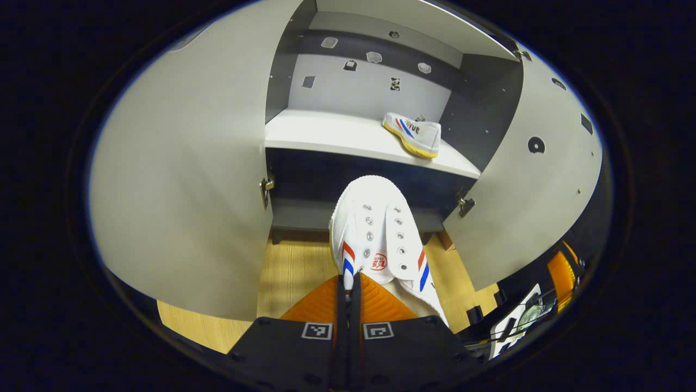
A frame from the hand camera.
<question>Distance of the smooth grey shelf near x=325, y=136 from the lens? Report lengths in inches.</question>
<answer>10.3</answer>
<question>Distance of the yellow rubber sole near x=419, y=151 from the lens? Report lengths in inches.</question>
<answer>10.2</answer>
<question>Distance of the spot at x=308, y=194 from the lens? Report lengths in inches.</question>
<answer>15.9</answer>
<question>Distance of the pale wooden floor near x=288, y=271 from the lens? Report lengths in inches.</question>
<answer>14.6</answer>
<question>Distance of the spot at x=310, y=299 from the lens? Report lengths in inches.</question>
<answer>3.5</answer>
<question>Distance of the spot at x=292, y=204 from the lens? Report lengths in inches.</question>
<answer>14.7</answer>
